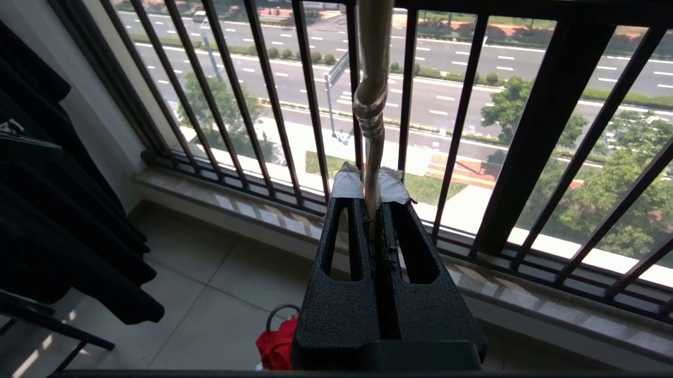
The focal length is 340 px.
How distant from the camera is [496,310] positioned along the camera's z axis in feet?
3.534
